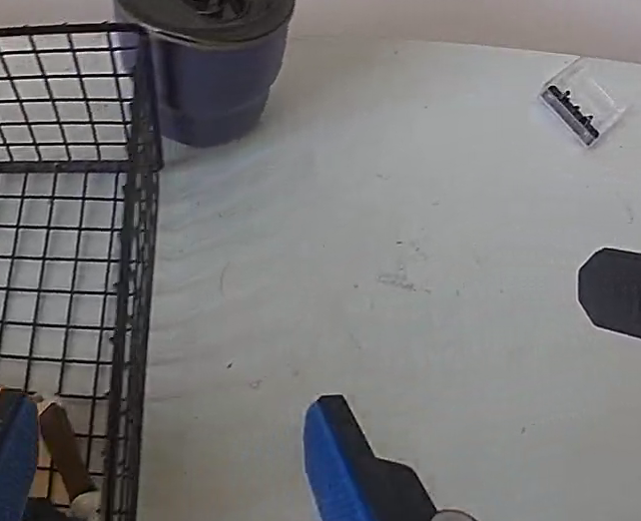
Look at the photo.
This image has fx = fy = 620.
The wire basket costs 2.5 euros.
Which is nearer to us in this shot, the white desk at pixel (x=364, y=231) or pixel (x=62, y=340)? Pixel (x=62, y=340).
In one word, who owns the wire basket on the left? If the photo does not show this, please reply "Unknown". Unknown
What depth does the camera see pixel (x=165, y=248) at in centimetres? Approximately 25.8 centimetres.
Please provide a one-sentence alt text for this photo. A black wire basket, a dark round container and a small clear object rest on a pale surface, with blue and black gripper fingers at the lower edge.
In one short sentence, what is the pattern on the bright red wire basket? The wire basket is black rather than bright red, and its wires form a grid.
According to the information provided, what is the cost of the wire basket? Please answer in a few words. 2.5 euros
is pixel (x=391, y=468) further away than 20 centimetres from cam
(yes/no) No.
